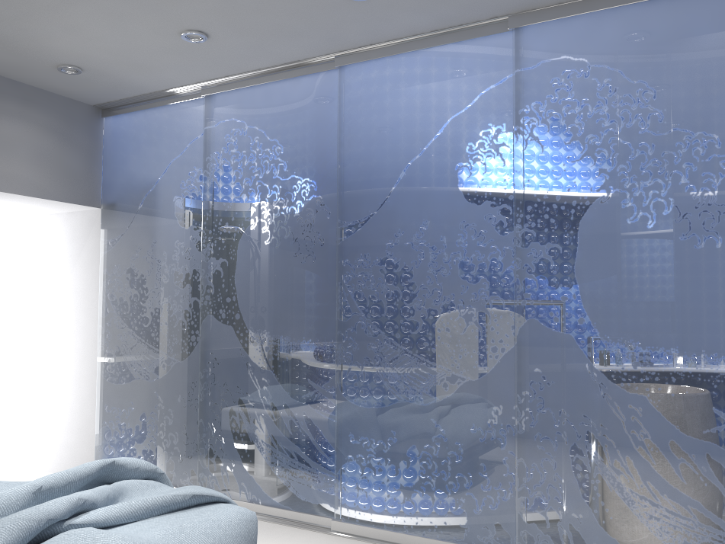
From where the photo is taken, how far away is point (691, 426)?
9.55ft

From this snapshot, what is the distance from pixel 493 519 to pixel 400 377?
85 cm

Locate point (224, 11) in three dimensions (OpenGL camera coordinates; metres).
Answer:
(-0.69, 1.31, -3.39)

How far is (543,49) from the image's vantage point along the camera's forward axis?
10.9 ft

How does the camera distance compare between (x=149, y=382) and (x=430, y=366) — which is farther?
(x=149, y=382)

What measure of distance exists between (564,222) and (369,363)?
1.30 meters

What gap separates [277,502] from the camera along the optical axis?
13.3ft

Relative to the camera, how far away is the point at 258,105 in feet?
14.0

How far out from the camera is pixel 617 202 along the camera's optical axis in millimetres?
3110

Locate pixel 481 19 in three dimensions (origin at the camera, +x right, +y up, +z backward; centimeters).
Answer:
(61, 130, -347)

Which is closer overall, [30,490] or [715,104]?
[30,490]

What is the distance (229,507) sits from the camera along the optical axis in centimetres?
275

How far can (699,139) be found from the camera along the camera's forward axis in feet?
9.69

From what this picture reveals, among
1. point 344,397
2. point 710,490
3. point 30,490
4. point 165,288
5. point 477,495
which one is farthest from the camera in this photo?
point 165,288

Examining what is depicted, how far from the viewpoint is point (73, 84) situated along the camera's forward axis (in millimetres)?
4508

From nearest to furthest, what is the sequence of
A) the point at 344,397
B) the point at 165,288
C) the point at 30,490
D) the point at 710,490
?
the point at 30,490 < the point at 710,490 < the point at 344,397 < the point at 165,288

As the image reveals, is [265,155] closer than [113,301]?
Yes

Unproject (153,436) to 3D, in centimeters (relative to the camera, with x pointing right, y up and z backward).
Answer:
(-143, -113, -462)

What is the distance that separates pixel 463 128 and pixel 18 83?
2982 mm

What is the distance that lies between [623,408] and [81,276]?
394 centimetres

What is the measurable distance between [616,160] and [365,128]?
1.39m

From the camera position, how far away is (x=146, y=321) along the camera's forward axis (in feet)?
15.4

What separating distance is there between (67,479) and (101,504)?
0.28 metres
